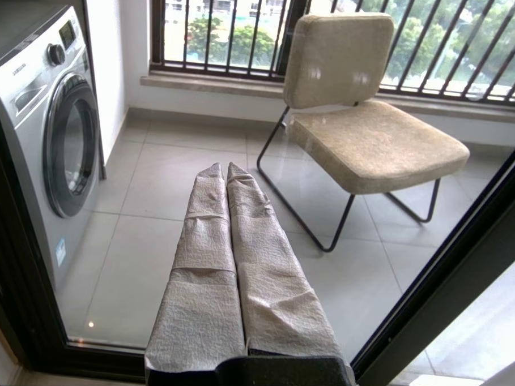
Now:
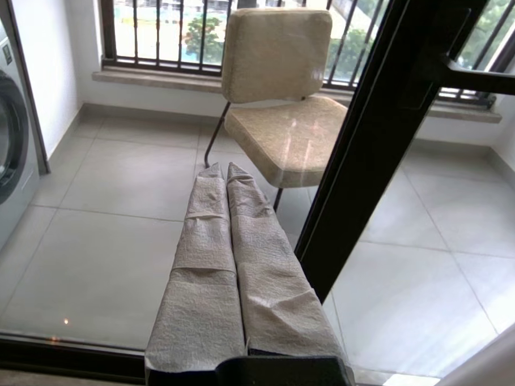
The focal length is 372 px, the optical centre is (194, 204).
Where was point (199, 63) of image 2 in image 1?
[248, 67]
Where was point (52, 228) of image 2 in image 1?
[118, 234]
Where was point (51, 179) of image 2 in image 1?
[108, 185]
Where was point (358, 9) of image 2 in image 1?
[412, 14]
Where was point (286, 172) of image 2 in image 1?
[363, 179]
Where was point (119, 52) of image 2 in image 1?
[166, 56]
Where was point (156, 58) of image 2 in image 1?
[205, 62]
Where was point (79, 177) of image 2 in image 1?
[136, 182]
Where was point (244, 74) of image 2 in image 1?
[308, 80]
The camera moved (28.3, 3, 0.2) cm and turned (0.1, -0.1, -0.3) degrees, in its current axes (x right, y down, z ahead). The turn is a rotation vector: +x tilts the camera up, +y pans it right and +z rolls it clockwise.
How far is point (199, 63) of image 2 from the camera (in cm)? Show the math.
In image 1: (248, 67)
Lens distortion: small
Without the rotation = (248, 67) rotated by (-0.1, 0.1, 0.3) degrees = (249, 68)
Disparity in x = 249 - 199 = 50 px
Pixels from centre = 249 - 194 = 55 px
Depth = (focal length * move right - pixels from centre * move ahead) / disparity = (372 * 28.3 - 55 * 0.2) / 50 = (10527.6 - 11) / 50 = 10516.6 / 50 = 210.3 cm
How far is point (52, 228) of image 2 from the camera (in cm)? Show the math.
In image 1: (118, 234)
Lens distortion: small
Without the rotation = (118, 234) rotated by (-0.1, 0.1, 0.3) degrees = (119, 234)
Disparity in x = 119 - 52 = 67 px
Pixels from centre = 119 - 194 = -75 px
Depth = (focal length * move right - pixels from centre * move ahead) / disparity = (372 * 28.3 - (-75) * 0.2) / 67 = (10527.6 - (-15)) / 67 = 10542.6 / 67 = 157.4 cm
